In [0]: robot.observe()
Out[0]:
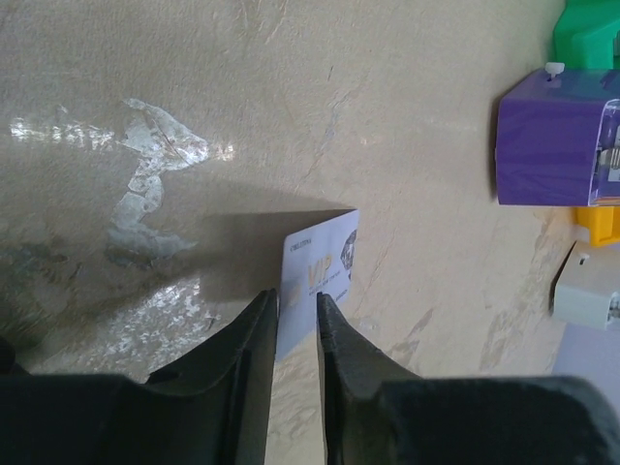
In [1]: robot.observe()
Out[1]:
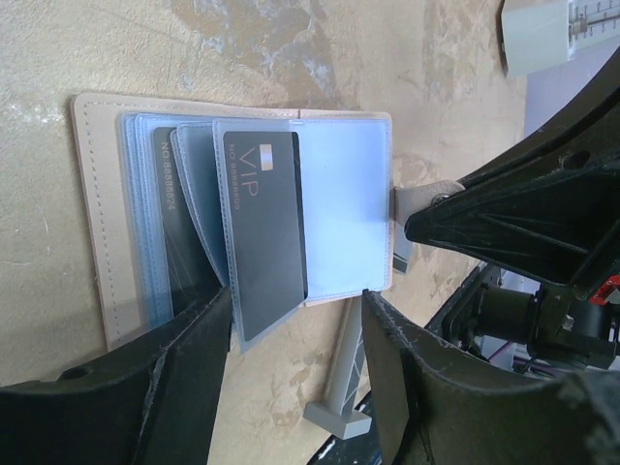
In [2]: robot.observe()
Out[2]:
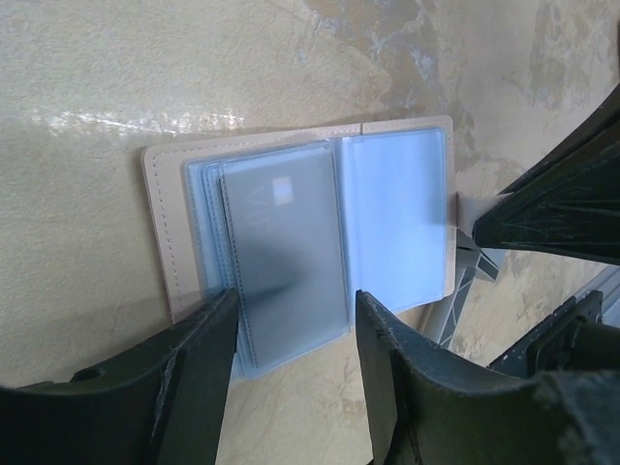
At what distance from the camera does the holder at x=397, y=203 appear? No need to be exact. Approximately 193 millimeters.
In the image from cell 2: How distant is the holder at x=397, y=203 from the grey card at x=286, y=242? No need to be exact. Approximately 67 millimeters.
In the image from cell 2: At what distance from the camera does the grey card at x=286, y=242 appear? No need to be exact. Approximately 159 millimeters.
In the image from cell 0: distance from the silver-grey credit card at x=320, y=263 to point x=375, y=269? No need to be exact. Approximately 56 millimeters.
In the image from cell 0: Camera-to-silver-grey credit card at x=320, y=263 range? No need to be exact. Approximately 197 millimeters.
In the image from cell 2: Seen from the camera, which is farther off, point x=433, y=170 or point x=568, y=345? Point x=568, y=345.
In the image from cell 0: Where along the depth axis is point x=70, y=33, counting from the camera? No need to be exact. Approximately 108 millimeters.
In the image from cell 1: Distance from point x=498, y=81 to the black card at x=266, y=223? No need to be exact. Approximately 447 millimeters.
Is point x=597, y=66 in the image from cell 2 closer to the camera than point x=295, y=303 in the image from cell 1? No.
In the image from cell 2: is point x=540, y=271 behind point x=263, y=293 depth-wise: Yes.
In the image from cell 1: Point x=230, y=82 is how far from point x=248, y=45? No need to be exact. Approximately 21 millimeters.
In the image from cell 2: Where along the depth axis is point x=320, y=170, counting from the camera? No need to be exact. Approximately 164 millimeters.
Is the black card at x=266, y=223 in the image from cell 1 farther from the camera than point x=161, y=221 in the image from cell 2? Yes.
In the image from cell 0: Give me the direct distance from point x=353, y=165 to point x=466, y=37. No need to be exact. Approximately 124 millimeters.
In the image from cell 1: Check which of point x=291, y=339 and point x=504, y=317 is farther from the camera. Point x=504, y=317.
